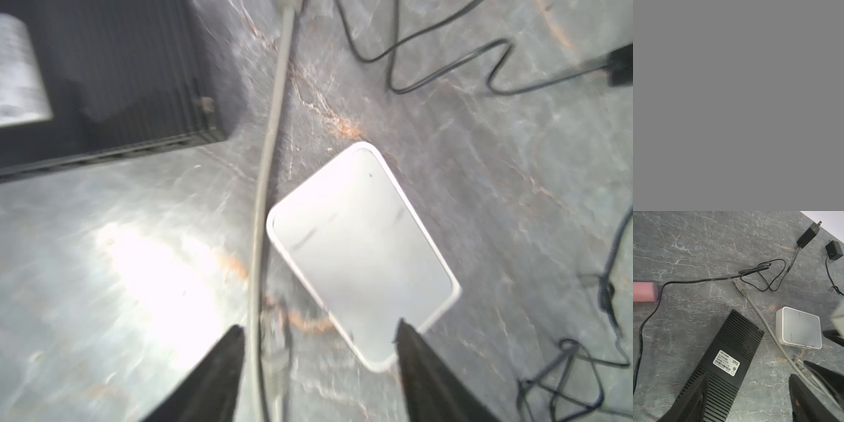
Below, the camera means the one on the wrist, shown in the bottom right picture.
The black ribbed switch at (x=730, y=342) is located 3.6 inches from the end effector's fingertips.
